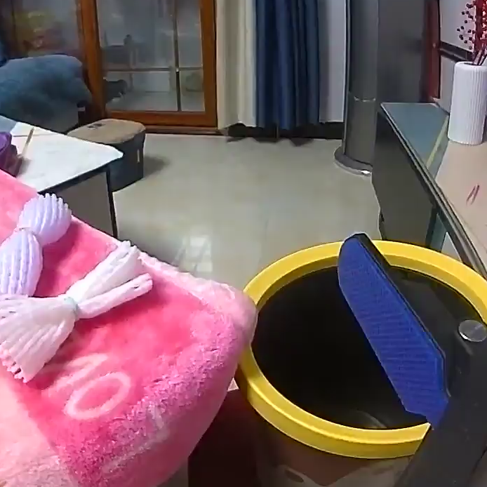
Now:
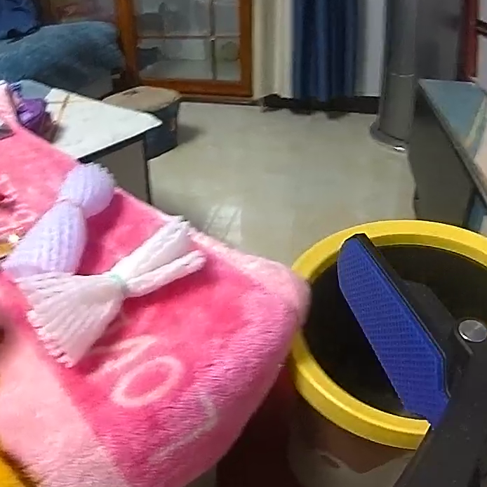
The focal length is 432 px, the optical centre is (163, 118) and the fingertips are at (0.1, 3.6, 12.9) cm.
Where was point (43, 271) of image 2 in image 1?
[0, 294]
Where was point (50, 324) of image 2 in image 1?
[5, 342]
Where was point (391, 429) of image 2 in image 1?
[354, 441]
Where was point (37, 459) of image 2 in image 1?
out of view
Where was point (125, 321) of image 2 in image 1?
[78, 340]
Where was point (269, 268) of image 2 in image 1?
[217, 290]
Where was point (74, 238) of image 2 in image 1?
[31, 264]
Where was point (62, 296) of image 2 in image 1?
[17, 316]
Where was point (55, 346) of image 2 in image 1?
[11, 363]
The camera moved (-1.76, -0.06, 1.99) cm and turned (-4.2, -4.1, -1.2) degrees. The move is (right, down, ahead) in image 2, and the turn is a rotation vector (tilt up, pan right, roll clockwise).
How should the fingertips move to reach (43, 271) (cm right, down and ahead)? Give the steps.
Same point in image 1: (0, 294)
Lens distortion: too large to triangulate
Estimated depth ≈ 29.7 cm
Right of the camera ≈ -8.9 cm
Down from the camera ≈ 11.3 cm
Offset = (right, down, depth) - fingertips = (-8.9, 11.3, 29.7) - (0.1, 3.6, 12.9) = (-9.0, 7.7, 16.8) cm
Is that point where the fingertips would close? no
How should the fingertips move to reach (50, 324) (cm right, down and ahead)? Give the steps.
Same point in image 1: (5, 342)
Lens distortion: too large to triangulate
Estimated depth ≈ 23.3 cm
Right of the camera ≈ -6.9 cm
Down from the camera ≈ 12.4 cm
Offset = (right, down, depth) - fingertips = (-6.9, 12.4, 23.3) - (0.1, 3.6, 12.9) = (-7.0, 8.8, 10.4) cm
Is that point where the fingertips would close? no
